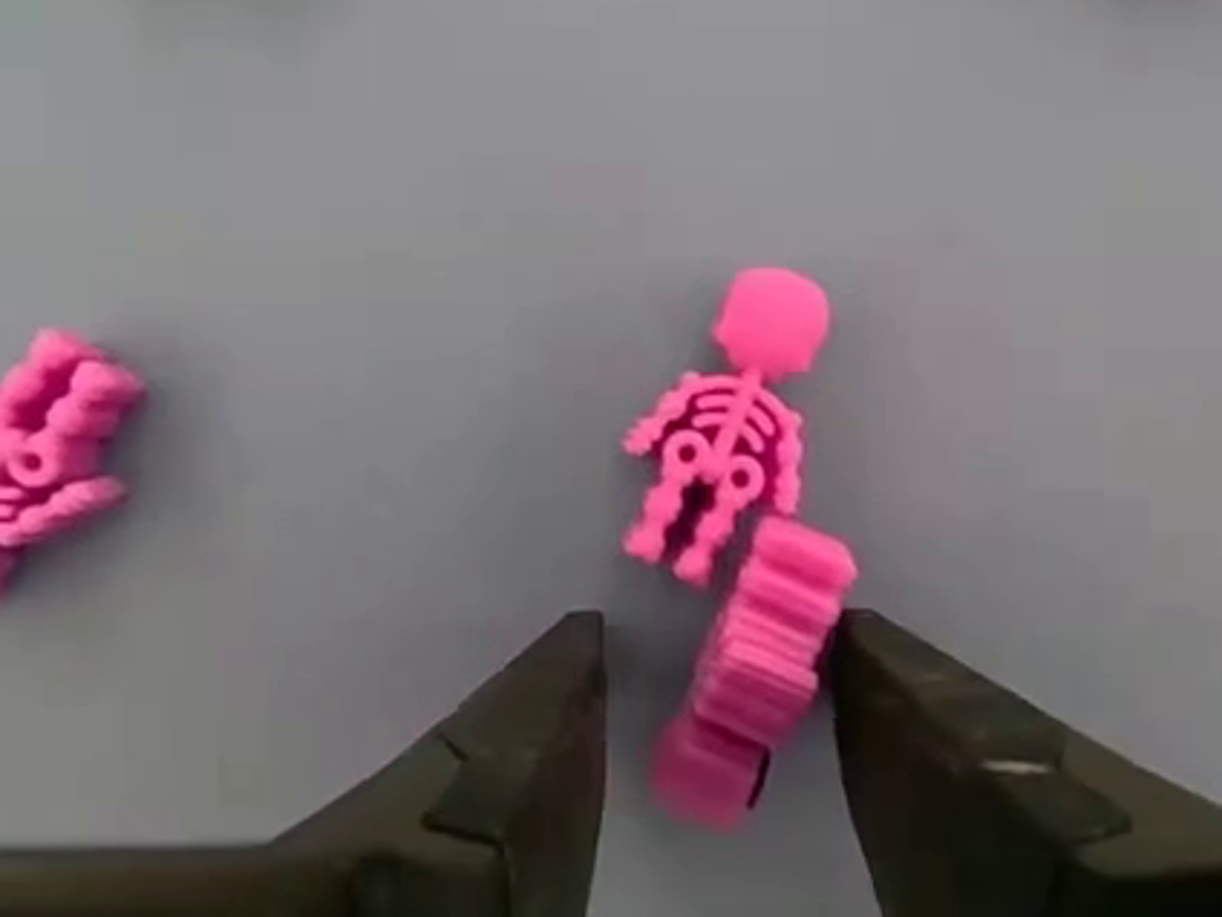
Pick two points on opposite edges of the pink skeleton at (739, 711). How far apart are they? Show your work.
True span ~ 3.5 cm
Opposite edges: (690, 821), (819, 535)
Span in the image = sqrt((819 - 690)**2 + (821 - 535)**2) = 314 px
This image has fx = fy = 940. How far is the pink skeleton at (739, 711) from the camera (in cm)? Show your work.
Depth = focal length * true span / span in the image = 940 * 3.5 / 314 = 10.5 cm
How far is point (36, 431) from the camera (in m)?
0.103
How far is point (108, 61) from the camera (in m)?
0.109
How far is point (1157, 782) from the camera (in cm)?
6.6
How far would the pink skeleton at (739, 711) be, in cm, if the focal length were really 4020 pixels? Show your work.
Depth = focal length * true span / span in the image = 4020 * 3.5 / 314 = 44.8 cm
